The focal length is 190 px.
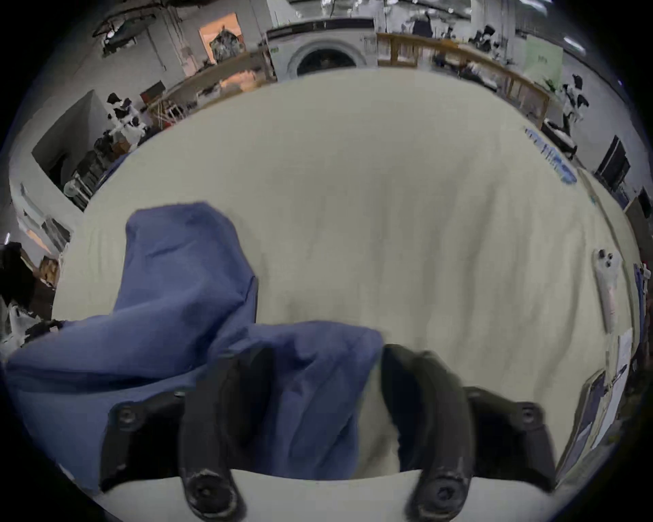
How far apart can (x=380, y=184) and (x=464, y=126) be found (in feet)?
0.795

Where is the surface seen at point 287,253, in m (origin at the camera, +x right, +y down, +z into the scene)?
(-0.032, -0.006, 0.156)

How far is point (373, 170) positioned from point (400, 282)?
12.2 centimetres

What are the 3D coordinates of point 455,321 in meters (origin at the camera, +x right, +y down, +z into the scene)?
(0.091, 0.043, 0.113)

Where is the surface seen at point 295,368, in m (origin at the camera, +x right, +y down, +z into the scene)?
(-0.017, 0.059, 0.095)

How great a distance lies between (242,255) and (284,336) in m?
0.084

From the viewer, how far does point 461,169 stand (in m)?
0.173

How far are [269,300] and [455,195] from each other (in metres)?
0.197

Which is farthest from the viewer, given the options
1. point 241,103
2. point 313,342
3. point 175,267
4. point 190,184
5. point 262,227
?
point 241,103

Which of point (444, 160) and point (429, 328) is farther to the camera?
point (444, 160)

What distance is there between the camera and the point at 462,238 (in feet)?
0.453

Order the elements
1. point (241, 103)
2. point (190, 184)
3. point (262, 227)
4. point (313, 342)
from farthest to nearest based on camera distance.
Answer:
point (241, 103), point (190, 184), point (262, 227), point (313, 342)

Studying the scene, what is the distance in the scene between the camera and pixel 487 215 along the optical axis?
14.4 centimetres

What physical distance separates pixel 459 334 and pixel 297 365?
0.365ft

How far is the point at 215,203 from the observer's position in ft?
0.652

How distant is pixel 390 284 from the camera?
0.133m

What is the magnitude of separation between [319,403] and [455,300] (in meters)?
0.114

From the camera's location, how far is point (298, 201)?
179 mm

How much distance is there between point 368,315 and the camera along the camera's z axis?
0.126 meters

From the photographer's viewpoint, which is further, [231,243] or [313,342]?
[231,243]

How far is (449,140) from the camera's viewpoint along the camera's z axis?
0.658 feet

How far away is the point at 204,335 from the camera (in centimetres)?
10.7
